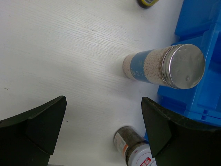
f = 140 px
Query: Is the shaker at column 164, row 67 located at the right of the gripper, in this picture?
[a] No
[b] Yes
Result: b
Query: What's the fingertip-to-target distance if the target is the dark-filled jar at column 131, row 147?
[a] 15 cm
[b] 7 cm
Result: a
